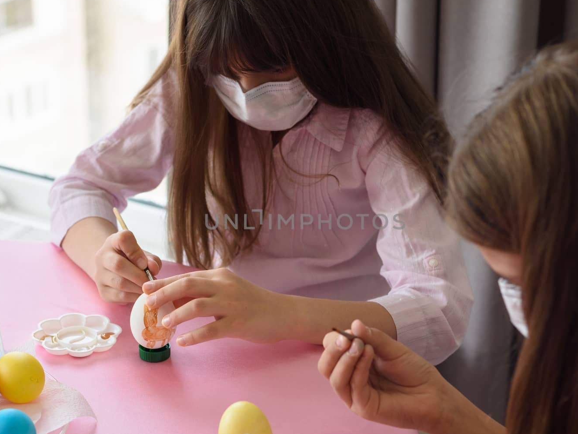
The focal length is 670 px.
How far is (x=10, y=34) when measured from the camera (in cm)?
232

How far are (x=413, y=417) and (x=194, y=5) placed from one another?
0.64 metres

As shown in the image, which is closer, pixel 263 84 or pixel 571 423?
pixel 571 423

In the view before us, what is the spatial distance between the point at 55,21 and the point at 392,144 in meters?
1.64

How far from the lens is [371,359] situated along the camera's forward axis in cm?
67

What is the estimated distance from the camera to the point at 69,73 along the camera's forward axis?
2312 mm

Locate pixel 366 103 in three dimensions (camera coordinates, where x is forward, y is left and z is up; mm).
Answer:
(1047, -122, 177)

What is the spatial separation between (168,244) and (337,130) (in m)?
0.40

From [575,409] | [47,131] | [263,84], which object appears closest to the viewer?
[575,409]

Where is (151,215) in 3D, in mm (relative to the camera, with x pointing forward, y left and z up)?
(2200, 448, 4)

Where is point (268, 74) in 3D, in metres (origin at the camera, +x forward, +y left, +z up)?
(0.99, 0.03, 0.21)

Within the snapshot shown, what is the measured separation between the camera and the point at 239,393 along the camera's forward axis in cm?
76

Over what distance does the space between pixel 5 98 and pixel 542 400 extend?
229 centimetres

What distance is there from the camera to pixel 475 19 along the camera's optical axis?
1307mm

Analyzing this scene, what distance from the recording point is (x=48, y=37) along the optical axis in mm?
2294

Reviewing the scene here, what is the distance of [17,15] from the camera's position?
7.52 feet

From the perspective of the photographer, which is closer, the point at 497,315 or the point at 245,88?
the point at 245,88

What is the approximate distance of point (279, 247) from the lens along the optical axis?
1.19m

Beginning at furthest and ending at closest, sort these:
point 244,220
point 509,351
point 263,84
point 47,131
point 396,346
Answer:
point 47,131 > point 509,351 > point 244,220 > point 263,84 > point 396,346

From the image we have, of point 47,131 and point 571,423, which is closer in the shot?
point 571,423

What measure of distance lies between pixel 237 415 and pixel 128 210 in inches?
65.9

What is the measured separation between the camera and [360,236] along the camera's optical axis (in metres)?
1.17

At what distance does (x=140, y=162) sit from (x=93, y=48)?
1.21 m
